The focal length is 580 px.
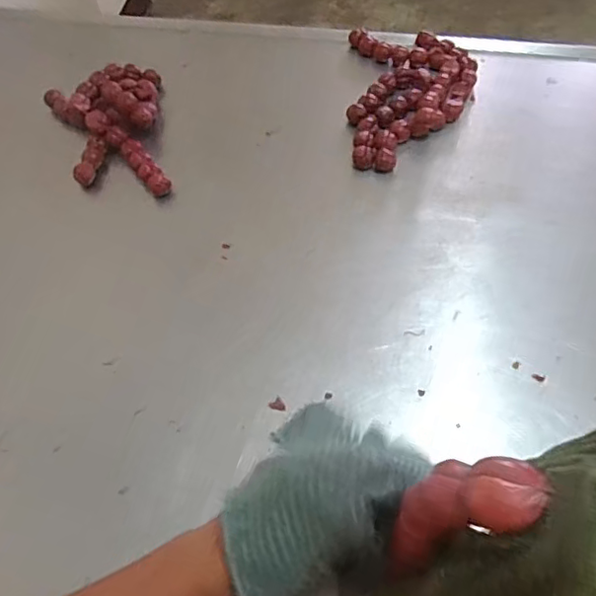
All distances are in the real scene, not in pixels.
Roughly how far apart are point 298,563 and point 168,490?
32.5cm

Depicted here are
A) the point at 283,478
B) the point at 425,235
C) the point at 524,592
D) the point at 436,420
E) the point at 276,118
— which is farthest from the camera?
the point at 276,118

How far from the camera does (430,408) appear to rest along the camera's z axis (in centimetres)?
72.8

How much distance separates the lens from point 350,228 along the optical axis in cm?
87.8

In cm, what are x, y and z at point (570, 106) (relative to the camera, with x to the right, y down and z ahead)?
(46.9, -33.0, 97.5)

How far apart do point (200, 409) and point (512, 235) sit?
0.504 meters

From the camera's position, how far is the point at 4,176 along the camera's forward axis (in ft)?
2.883

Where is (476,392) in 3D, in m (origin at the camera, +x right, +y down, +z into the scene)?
(0.223, 0.117, 0.738)

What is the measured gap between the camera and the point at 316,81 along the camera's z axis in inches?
40.57

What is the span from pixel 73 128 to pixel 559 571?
975mm

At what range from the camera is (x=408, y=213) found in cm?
87.9

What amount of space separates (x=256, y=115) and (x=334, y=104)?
14.0cm

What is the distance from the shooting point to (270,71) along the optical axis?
1.043m

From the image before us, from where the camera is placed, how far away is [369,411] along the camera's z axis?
2.386 ft

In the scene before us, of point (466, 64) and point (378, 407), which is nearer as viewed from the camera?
point (378, 407)

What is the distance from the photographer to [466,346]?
2.518ft

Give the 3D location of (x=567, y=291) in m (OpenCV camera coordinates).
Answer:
(0.370, -0.010, 0.798)

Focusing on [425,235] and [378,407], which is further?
[425,235]

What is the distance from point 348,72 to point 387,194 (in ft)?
0.972

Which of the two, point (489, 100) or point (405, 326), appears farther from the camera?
point (489, 100)

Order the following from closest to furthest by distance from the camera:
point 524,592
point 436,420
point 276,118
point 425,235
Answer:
point 524,592
point 436,420
point 425,235
point 276,118

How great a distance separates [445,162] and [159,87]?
522 mm

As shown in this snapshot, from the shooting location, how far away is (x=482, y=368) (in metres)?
0.753
